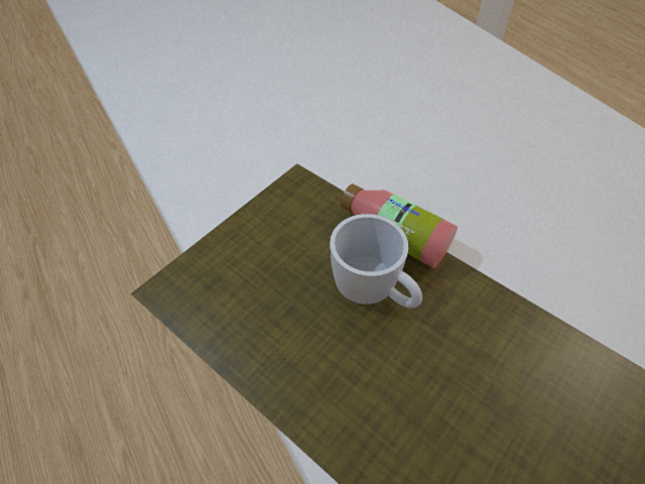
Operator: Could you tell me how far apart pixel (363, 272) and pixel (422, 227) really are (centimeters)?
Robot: 9
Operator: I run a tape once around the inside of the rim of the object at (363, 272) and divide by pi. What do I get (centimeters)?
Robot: 7
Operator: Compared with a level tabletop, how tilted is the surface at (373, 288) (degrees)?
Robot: 85
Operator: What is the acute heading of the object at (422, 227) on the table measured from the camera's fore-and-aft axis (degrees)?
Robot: 53
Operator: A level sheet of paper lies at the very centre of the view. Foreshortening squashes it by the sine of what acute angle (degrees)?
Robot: 52
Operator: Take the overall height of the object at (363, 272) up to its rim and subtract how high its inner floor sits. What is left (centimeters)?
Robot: 6
